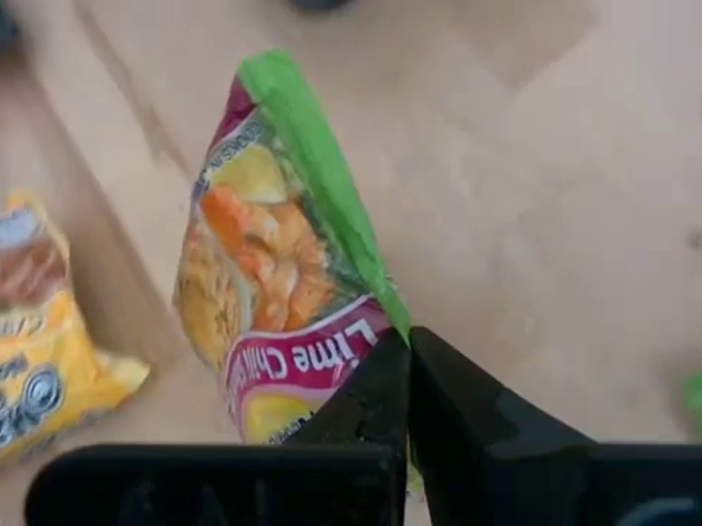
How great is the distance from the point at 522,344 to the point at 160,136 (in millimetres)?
212

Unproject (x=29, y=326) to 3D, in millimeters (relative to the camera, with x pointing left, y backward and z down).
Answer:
(153, -225, 30)

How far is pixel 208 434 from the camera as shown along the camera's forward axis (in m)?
0.223

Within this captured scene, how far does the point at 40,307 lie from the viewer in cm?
22.6

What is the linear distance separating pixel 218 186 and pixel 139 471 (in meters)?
0.103

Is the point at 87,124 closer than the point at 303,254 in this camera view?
No

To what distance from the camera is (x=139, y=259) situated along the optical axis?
0.250m

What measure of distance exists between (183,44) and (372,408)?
10.28 inches

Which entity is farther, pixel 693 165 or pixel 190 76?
pixel 190 76

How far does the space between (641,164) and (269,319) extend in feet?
0.526

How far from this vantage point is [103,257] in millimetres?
256

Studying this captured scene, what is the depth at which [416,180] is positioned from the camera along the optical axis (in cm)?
21.3

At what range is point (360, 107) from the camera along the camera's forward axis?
226 millimetres

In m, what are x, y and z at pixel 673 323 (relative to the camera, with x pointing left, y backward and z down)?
(-0.121, -0.175, 0.023)

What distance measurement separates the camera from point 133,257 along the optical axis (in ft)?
0.823

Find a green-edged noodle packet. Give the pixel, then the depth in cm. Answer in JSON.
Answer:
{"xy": [275, 278], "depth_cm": 12.1}

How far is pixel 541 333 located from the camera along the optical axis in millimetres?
188

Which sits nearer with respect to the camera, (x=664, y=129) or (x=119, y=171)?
(x=664, y=129)
